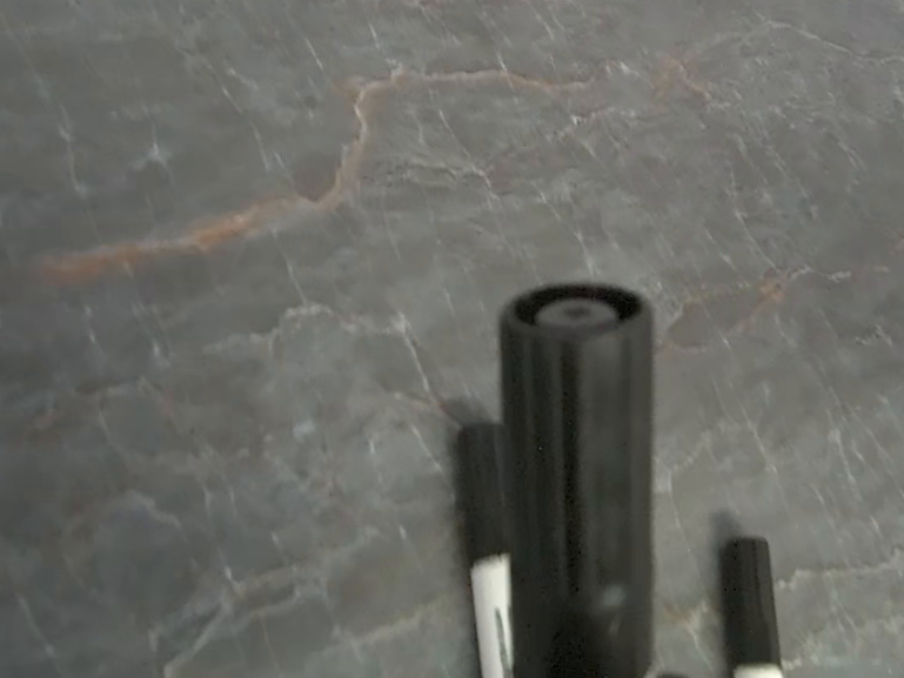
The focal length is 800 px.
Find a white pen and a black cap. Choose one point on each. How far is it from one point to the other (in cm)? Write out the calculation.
White pen: at (750, 590), depth ≈ 23.8 cm
Black cap: at (554, 320), depth ≈ 6.6 cm
Difference in the image plane ≈ 10.0 cm
Depth difference = 23.8 - 6.6 = 17.2 cm
Straight-line distance = √(difference in the image plane² + depth difference²) = √(10.0² + 17.2²) = 19.9 cm
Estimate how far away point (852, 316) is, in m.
0.327
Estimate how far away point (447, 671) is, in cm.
20.0
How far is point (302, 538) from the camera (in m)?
0.196
